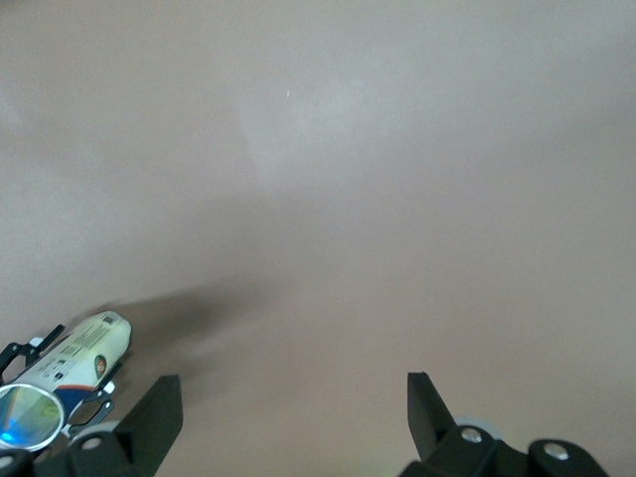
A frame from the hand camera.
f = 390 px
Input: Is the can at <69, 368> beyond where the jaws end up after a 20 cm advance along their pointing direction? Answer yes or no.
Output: yes
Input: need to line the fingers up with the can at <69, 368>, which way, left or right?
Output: left
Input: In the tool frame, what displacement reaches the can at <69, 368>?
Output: 26.3 cm to the left, then 11.0 cm down, then 24.6 cm forward
